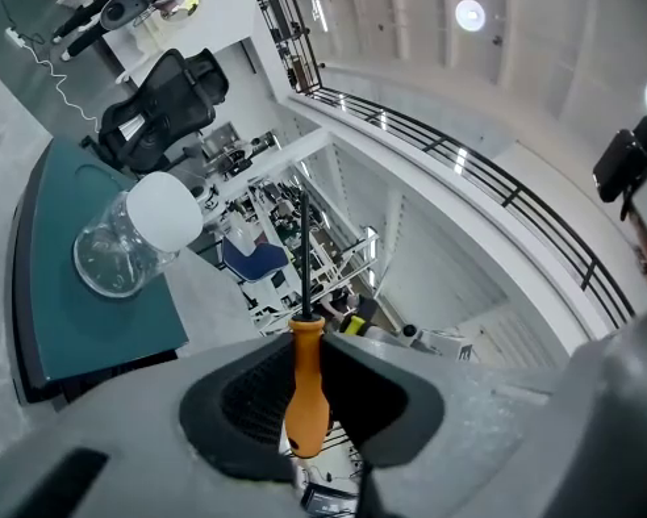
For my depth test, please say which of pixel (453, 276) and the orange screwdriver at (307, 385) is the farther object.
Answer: Pixel (453, 276).
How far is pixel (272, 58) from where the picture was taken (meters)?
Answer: 2.96 m.
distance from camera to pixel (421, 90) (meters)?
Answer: 3.30 m.
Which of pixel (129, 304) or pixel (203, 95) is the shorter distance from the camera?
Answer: Pixel (129, 304).
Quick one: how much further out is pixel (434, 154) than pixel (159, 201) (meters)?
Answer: 2.37 m.
